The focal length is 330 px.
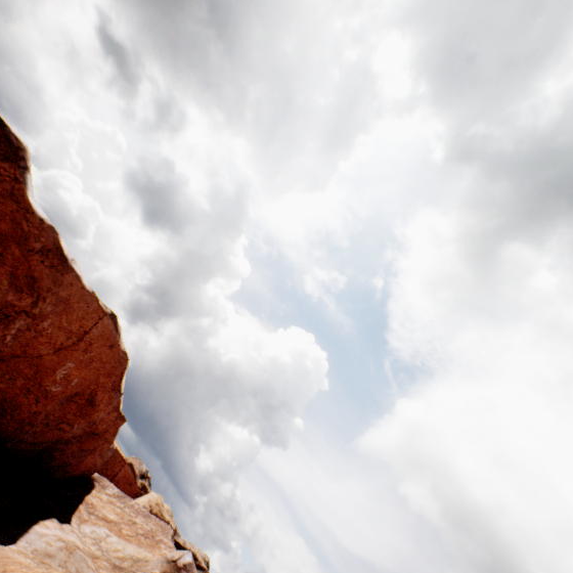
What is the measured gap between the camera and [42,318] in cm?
1459

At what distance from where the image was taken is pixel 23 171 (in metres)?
13.1

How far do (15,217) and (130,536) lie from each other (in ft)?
77.8

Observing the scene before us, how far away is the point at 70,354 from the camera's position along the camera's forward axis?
16.7 meters

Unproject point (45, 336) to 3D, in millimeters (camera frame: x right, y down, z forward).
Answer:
(-11777, 2475, 15201)

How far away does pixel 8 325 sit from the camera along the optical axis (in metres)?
13.8

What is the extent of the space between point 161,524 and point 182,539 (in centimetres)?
2829

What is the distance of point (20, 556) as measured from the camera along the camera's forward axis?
1113 centimetres

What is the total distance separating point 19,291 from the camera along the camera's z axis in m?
13.5

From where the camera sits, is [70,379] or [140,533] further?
[140,533]

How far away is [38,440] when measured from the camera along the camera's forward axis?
20298 mm

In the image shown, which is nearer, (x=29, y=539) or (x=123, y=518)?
(x=29, y=539)

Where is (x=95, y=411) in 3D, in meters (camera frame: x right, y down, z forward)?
(-13.28, 8.74, 21.51)

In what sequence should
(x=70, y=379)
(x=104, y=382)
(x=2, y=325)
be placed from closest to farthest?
(x=2, y=325), (x=70, y=379), (x=104, y=382)

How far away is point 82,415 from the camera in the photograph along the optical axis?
20870mm

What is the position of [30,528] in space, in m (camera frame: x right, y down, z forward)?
(-11.38, 10.73, 13.35)

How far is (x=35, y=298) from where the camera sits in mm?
13935

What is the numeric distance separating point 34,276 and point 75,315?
2822mm

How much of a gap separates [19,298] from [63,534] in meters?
12.0

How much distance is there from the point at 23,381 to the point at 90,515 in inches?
541

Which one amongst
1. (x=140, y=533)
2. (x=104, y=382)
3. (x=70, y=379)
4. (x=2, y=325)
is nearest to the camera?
(x=2, y=325)

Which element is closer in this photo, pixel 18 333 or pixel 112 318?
pixel 18 333

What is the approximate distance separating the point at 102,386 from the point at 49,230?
11.2m
